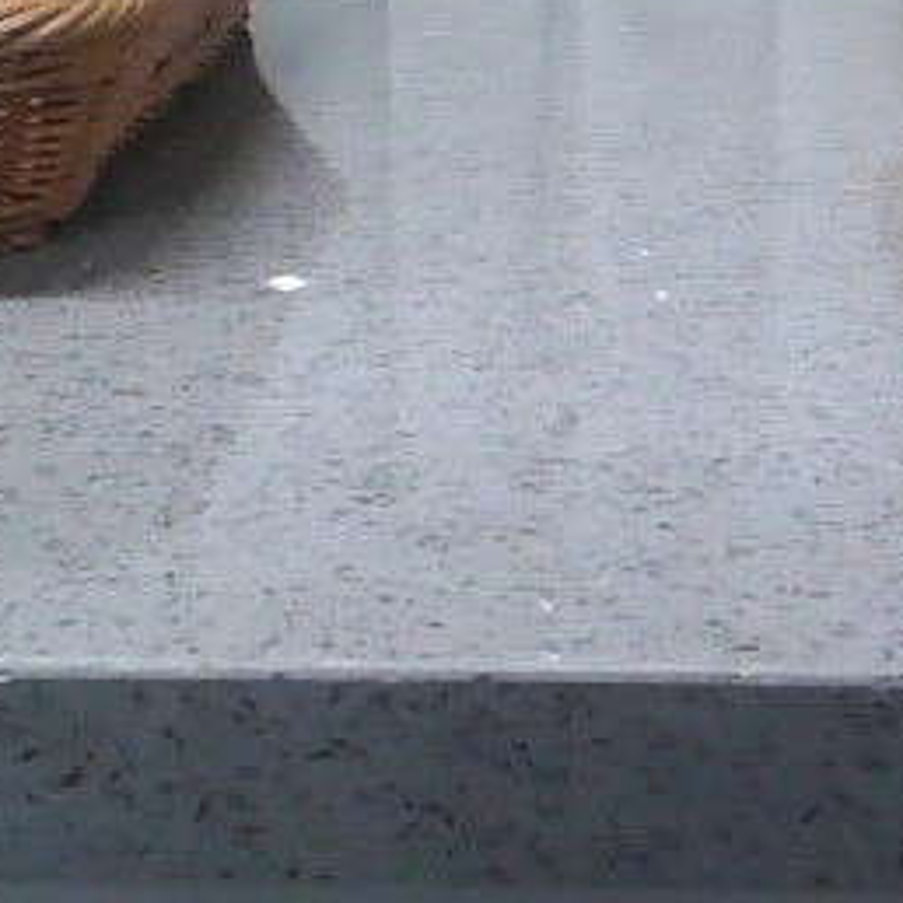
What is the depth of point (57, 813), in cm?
26.2
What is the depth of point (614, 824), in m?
0.26
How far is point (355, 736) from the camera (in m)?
0.26
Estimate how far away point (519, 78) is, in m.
0.86
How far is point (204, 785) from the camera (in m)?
0.26
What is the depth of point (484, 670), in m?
0.25
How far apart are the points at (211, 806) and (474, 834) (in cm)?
4.0
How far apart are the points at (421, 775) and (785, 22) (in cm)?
66.5
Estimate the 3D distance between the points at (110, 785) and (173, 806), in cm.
1.0
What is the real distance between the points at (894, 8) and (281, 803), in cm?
66.6
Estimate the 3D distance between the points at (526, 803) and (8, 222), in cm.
21.9
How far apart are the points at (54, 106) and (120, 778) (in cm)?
18.4
